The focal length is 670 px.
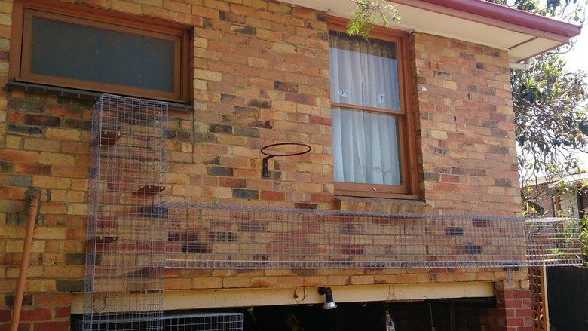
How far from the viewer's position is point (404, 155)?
261 inches

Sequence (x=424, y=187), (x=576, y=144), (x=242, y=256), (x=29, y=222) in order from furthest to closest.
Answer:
1. (x=576, y=144)
2. (x=424, y=187)
3. (x=242, y=256)
4. (x=29, y=222)

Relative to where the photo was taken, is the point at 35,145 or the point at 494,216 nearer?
the point at 35,145

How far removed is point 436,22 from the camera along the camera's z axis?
6652mm

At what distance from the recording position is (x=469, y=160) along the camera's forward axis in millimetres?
6740

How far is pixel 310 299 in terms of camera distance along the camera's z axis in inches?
226

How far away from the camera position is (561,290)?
880 cm

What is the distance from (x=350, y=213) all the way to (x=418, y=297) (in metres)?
1.24

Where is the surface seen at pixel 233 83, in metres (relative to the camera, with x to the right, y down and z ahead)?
(-0.50, -0.68, 5.61)

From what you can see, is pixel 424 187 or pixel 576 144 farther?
pixel 576 144

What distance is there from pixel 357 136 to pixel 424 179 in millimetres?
759

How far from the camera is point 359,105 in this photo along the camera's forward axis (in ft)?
21.4

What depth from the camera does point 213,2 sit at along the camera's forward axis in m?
5.68

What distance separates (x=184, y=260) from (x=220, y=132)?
3.58ft

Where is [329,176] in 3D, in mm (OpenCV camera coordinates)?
(315, 100, 5940)

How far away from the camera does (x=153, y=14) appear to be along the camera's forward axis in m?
5.38

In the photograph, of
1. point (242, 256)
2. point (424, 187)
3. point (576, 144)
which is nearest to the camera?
point (242, 256)

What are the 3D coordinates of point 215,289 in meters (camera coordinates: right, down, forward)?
(-0.61, 0.97, 5.25)

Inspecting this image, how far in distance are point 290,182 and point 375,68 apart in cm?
171

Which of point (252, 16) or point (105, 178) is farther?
point (252, 16)

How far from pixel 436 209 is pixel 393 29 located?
184cm

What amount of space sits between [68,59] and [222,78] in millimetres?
1201

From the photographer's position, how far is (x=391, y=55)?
683 cm
